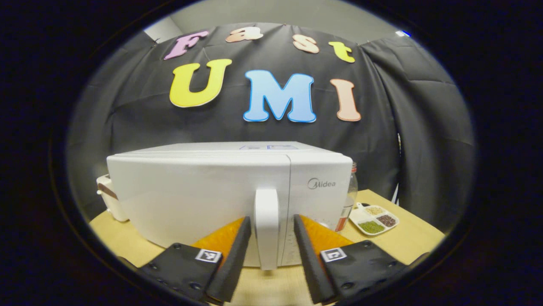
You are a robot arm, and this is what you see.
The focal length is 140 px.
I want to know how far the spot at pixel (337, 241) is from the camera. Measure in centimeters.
Its depth is about 7.1 cm.

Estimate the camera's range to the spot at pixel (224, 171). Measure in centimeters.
The depth is 12.0 cm.

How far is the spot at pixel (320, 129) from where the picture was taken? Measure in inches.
Around 24.0 in.

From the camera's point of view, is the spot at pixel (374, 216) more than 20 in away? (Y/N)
N.

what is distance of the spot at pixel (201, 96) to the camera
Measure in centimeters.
Maybe 52.9 cm.

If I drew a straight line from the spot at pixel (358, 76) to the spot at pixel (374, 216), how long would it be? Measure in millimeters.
approx 937 mm

